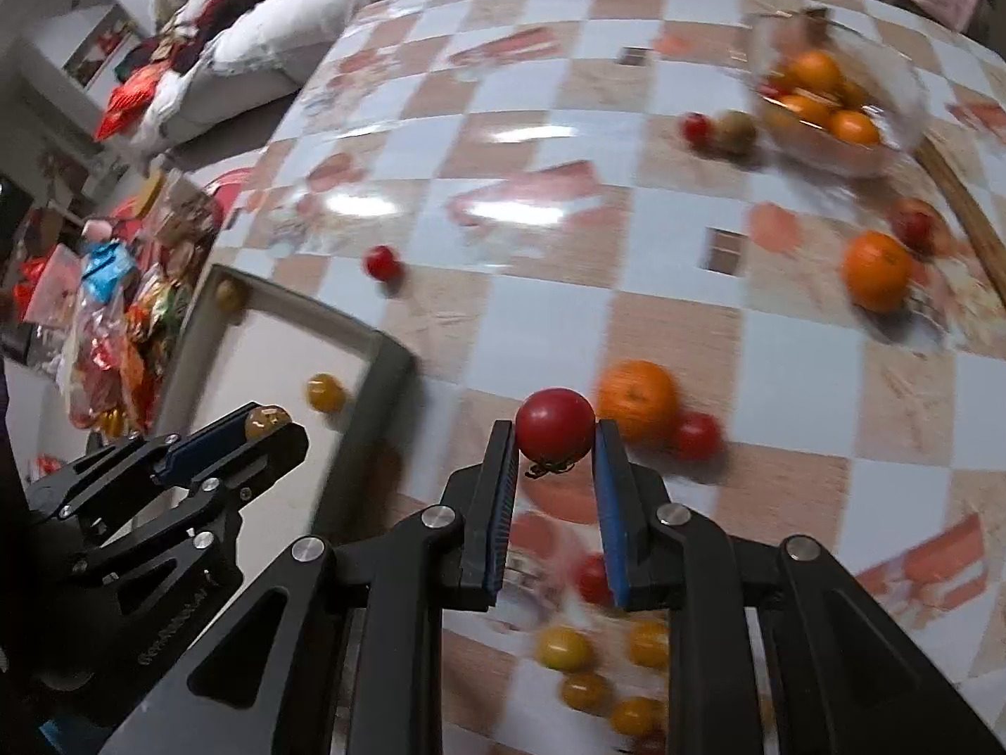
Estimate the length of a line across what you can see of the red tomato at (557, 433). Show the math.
Actual span ≈ 2.4 cm
Endpoints: (541, 389), (570, 469)
Span in the image = √((570 − 541)² + (469 − 389)²) = 85 px
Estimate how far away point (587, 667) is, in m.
0.151
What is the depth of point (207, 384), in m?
0.265
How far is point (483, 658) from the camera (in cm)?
16.5
